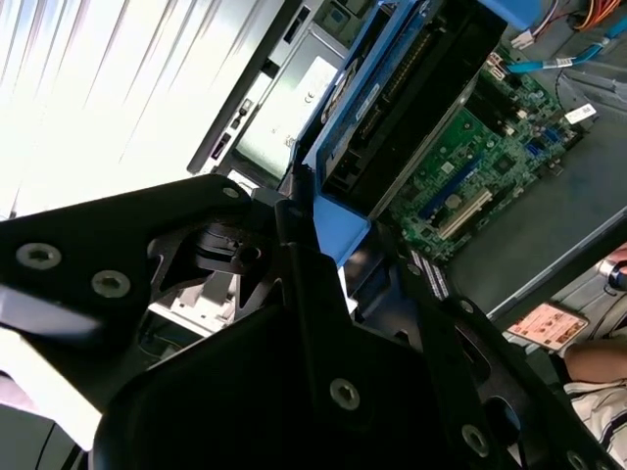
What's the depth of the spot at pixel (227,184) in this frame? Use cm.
10.8 cm
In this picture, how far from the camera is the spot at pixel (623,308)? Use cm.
70.8 cm
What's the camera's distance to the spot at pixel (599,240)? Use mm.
352 mm
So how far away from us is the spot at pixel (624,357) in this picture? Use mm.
713 mm
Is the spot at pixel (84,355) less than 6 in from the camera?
Yes
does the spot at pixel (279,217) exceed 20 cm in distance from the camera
No
